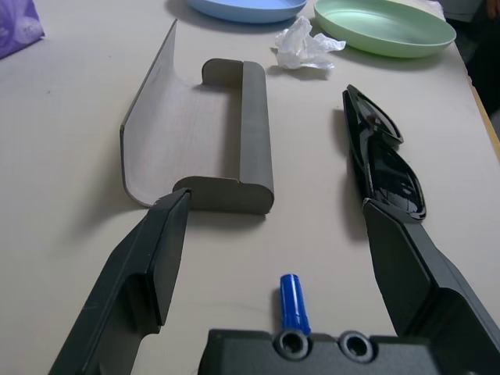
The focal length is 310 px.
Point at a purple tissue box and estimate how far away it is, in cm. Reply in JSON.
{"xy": [21, 30], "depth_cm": 29.2}
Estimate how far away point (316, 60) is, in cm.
33.4
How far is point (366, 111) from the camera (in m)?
0.26
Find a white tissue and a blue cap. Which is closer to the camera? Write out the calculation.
White tissue: pixel (301, 50), depth: about 32.2 cm
Blue cap: pixel (294, 318), depth: about 14.1 cm
Comparison: 14.1 < 32.2
Answer: blue cap
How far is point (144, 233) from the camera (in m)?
0.09
